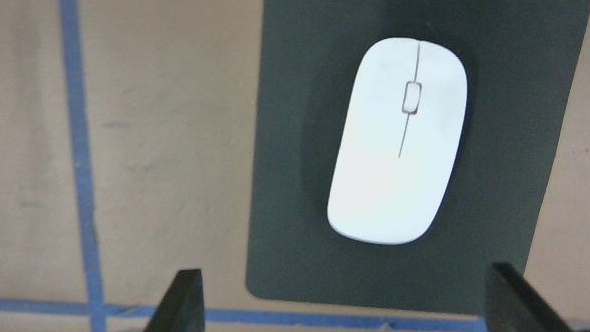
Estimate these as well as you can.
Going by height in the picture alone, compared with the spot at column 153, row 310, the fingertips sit higher.
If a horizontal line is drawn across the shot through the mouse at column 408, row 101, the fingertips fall below it.
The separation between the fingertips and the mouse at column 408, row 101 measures 10.8 cm.
